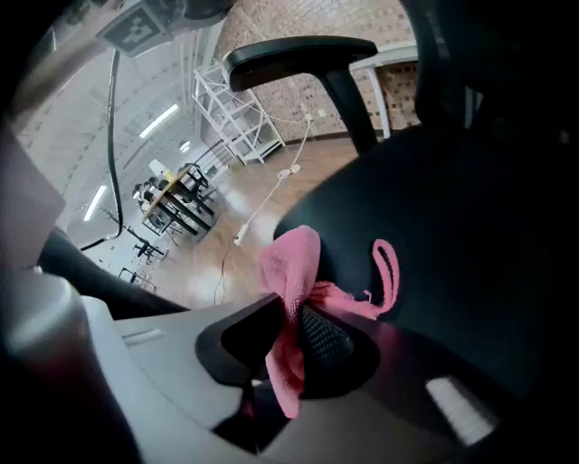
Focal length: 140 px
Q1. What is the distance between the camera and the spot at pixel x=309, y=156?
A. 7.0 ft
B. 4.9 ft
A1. B.

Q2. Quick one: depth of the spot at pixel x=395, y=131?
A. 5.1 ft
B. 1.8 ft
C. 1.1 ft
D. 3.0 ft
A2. D.

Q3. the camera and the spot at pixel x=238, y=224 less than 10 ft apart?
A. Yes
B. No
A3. A.

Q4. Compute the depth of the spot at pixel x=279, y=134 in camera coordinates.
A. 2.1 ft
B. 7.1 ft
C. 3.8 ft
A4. B.

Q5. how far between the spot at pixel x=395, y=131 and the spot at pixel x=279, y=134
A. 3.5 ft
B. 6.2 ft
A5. B.

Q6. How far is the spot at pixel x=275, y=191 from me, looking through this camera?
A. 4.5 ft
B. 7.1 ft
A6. A.

